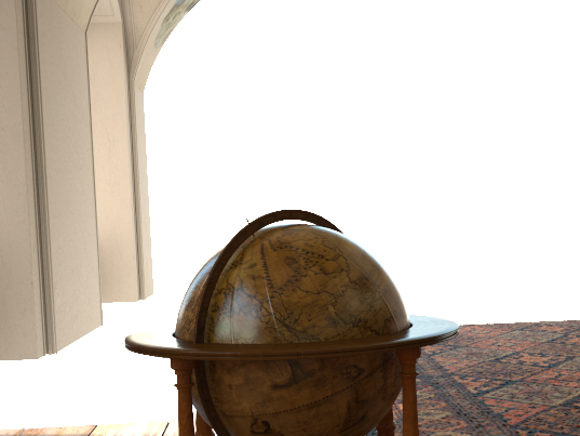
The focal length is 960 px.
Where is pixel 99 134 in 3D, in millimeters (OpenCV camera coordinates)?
(-3555, -1537, 18521)

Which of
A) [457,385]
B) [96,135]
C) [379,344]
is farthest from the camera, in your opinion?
[96,135]

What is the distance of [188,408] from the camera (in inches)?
129

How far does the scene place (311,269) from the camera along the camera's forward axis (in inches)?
132

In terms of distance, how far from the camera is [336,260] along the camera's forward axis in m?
3.42

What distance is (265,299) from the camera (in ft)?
10.8

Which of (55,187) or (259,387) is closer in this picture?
(259,387)

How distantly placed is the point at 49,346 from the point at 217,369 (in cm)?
815

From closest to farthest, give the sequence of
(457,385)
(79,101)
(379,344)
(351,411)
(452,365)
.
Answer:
(379,344) → (351,411) → (457,385) → (452,365) → (79,101)

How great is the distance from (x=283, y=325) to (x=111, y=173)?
1566 centimetres

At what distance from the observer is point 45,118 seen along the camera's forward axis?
11352 millimetres

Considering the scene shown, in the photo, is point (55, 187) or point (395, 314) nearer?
point (395, 314)

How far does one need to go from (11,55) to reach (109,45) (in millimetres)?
8028

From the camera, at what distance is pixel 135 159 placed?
62.2ft

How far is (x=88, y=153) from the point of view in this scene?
13850 millimetres

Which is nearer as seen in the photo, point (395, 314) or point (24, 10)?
point (395, 314)

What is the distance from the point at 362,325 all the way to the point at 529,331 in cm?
821

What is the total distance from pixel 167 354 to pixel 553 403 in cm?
431

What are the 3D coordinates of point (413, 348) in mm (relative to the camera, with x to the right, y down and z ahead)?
(426, 453, 3278)

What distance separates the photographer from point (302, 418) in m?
3.31

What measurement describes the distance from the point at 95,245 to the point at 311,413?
1110 centimetres

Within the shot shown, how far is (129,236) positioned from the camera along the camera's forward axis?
60.7ft

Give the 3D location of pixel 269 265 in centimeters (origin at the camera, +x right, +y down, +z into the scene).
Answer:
(-7, 17, 338)
